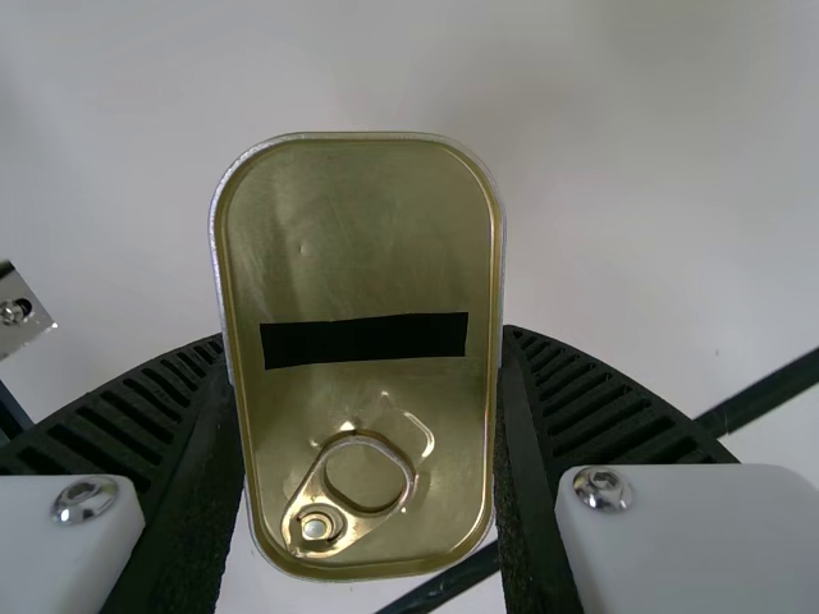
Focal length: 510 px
How wide does the SPAM tin measure? 5.5 cm
Please tell me how long the SPAM tin is. 9.4 cm
Give me the depth of the SPAM tin. 9.8 cm
